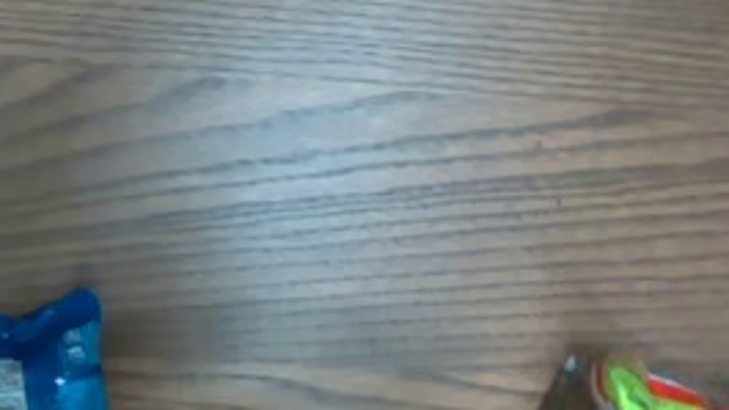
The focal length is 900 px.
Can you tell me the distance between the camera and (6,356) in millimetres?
331

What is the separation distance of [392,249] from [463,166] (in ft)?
0.155

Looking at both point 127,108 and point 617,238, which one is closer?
point 127,108

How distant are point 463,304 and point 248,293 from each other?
94 millimetres

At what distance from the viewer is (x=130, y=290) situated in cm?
36.4

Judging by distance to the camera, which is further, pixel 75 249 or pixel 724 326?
pixel 724 326

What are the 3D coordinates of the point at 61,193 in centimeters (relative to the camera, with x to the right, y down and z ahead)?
(-12.4, -0.5, 35.6)

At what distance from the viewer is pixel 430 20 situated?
389 mm

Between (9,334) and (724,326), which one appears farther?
(724,326)

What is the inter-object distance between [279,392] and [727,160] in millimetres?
226

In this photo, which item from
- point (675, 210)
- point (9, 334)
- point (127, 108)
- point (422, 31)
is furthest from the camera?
point (675, 210)

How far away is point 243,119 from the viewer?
0.372 metres

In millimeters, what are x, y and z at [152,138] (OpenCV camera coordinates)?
(-88, -27, 364)

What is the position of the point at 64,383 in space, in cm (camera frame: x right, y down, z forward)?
(-11.7, 6.9, 33.3)

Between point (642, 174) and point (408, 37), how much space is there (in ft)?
0.401

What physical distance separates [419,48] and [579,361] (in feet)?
0.512

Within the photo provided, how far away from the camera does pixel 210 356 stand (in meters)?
0.372

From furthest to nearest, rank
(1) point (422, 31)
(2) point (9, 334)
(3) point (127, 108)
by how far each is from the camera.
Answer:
(1) point (422, 31)
(3) point (127, 108)
(2) point (9, 334)

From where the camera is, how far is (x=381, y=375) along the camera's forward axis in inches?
15.34

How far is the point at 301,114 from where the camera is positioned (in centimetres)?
37.8

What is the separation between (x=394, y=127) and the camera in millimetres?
387

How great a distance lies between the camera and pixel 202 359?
37.1 centimetres

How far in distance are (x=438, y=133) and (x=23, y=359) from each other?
0.196 metres
